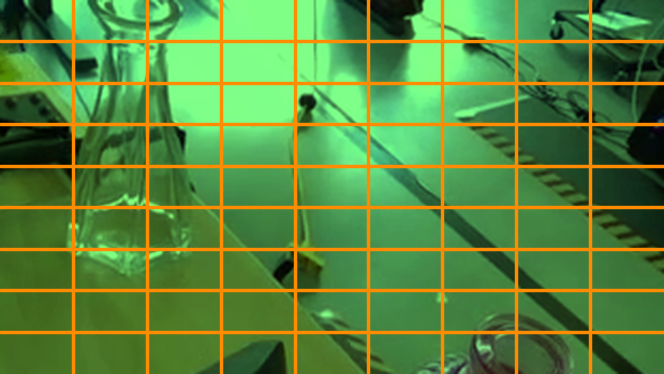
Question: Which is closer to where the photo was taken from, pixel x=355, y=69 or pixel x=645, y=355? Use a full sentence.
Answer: Between pixel x=645, y=355 and pixel x=355, y=69, the nearer to the camera turns out to be pixel x=645, y=355.

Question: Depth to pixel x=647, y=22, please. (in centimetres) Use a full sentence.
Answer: Along the camera's viewing axis, pixel x=647, y=22 is 336 centimeters out.

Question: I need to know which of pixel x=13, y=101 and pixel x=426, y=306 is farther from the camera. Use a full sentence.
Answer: Comparing pixel x=426, y=306 and pixel x=13, y=101, the more distant object is pixel x=426, y=306.

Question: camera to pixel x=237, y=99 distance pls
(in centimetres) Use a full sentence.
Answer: Looking through the camera, pixel x=237, y=99 is about 245 centimeters away.

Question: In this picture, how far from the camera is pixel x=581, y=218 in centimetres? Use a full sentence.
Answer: From the lens, pixel x=581, y=218 is about 227 centimeters away.

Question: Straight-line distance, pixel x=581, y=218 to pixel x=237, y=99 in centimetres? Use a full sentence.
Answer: The segment joining pixel x=581, y=218 and pixel x=237, y=99 has a length of 124 centimeters.

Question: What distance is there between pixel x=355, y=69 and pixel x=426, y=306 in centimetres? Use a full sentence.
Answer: The estimated distance from pixel x=426, y=306 to pixel x=355, y=69 is 127 centimeters.

